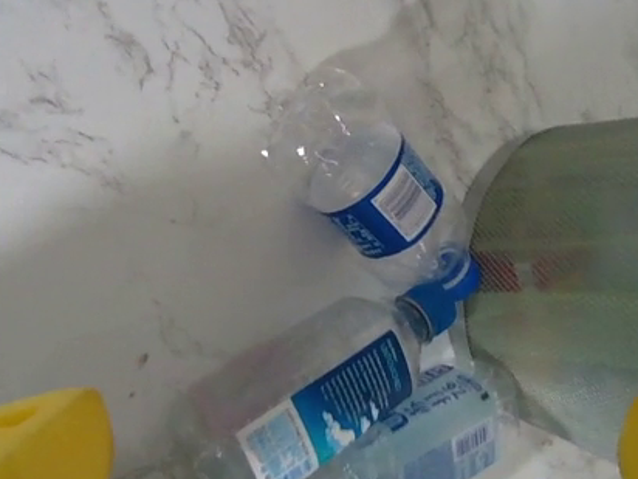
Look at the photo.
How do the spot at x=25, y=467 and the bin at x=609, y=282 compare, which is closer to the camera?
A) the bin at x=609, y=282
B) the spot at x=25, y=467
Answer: B
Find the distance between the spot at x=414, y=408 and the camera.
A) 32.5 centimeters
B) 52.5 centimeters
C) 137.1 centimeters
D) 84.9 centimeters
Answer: A
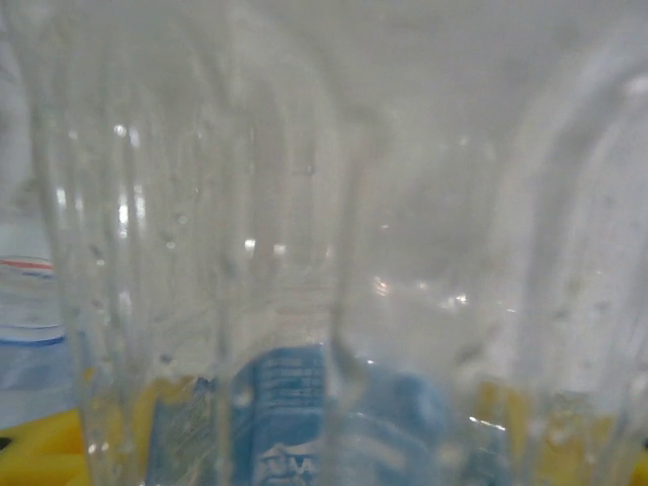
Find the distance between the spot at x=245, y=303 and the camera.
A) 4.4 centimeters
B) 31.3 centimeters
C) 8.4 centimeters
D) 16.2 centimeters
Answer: D
